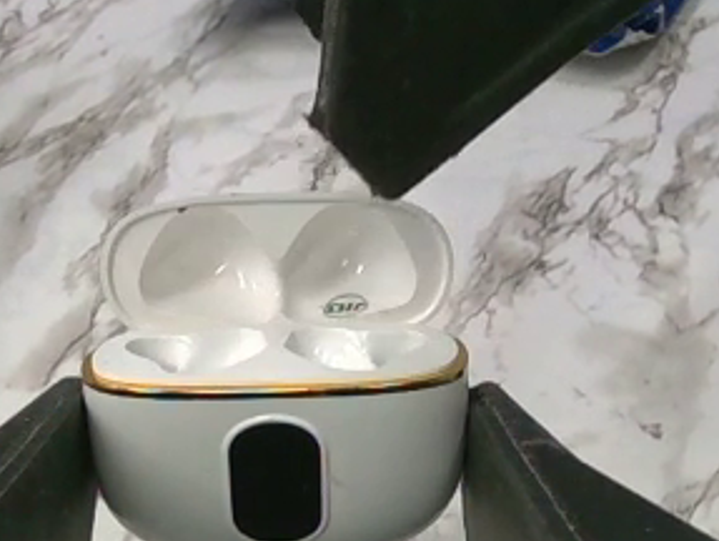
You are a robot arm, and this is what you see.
[request] The open case seen at column 274, row 462 and the spot at column 474, row 234: which is further from the camera?
[reply] the spot at column 474, row 234
[request] What's the camera's distance to the spot at column 181, row 221? Round it.
[reply] roughly 14cm
[request] From the camera's viewpoint, is the spot at column 645, row 349 closer in than the spot at column 166, row 146? Reply YES or NO.
[reply] YES
[request] what is distance of the spot at column 161, row 414 to the camera
Round it.
[reply] roughly 13cm
[request] depth of the spot at column 695, row 369
Round it.
[reply] roughly 38cm
[request] Depth reading at the spot at column 602, row 514? Round it.
[reply] roughly 9cm
